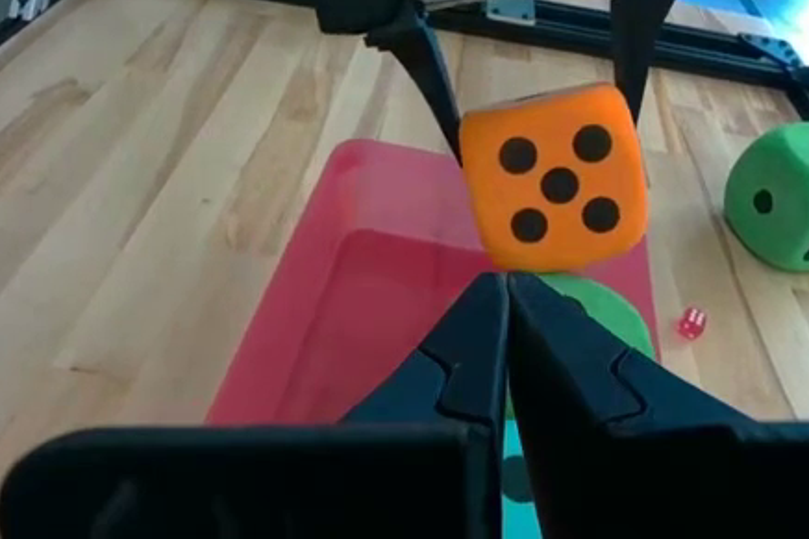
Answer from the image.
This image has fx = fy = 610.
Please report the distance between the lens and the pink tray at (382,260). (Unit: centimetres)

Roughly 38.1 centimetres.

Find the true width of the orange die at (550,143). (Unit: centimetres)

About 7.7 centimetres, judging by the image.

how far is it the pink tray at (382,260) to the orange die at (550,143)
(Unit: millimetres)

Around 160 millimetres, point to point.

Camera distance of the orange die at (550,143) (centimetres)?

26.3 centimetres.

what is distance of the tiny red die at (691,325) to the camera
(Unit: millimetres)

The tiny red die at (691,325) sits about 372 millimetres away.

